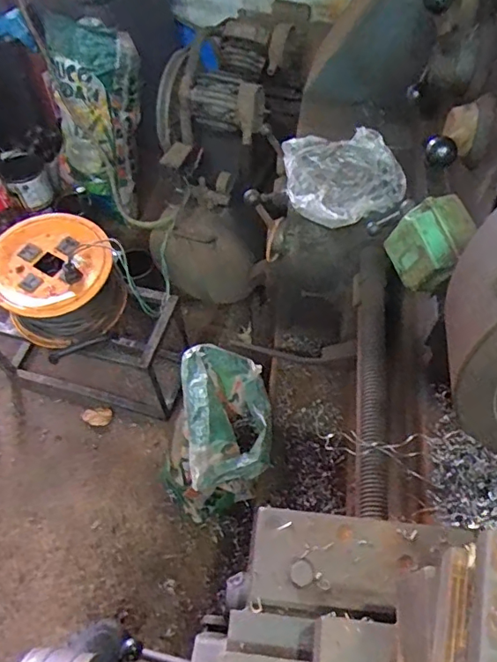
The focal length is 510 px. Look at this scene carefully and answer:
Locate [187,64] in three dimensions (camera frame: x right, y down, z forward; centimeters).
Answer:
(-15.0, -65.7, 129.5)

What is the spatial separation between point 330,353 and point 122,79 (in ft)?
3.755

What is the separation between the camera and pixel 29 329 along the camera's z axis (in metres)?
1.175

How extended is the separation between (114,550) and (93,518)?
100 mm

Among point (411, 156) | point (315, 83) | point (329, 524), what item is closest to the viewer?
point (329, 524)

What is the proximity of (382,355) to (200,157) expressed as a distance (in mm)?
690

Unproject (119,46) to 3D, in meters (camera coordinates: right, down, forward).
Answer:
(-0.370, -0.818, 1.516)

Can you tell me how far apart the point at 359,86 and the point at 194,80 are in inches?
15.39

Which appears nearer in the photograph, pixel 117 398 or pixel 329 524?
pixel 329 524

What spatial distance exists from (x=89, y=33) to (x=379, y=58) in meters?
0.909

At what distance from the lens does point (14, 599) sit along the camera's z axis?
4.164ft

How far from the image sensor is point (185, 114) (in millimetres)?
1238

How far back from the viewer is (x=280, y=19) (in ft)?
4.318

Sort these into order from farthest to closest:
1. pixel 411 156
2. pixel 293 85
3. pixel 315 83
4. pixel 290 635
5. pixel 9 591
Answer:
pixel 293 85 → pixel 9 591 → pixel 315 83 → pixel 411 156 → pixel 290 635

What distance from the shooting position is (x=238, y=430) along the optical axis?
1.230 metres

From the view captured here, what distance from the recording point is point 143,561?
1.289 metres

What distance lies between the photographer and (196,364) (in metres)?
0.986

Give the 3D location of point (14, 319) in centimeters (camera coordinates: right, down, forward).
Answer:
(-53.0, -2.6, 118.1)

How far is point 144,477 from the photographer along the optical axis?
1.401m

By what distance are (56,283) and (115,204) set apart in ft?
2.051

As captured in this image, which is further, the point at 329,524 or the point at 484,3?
the point at 484,3

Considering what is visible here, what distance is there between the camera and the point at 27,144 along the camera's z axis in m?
1.777

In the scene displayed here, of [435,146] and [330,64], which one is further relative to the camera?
[330,64]
